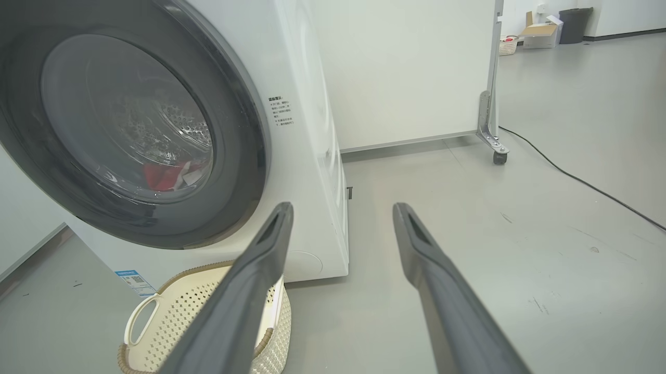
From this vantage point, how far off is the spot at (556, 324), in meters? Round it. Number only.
0.43

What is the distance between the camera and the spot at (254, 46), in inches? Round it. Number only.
13

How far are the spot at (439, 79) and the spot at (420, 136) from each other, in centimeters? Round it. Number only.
21

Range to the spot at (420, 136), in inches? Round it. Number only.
39

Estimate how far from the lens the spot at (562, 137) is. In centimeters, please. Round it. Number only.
92

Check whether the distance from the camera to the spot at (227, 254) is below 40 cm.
No

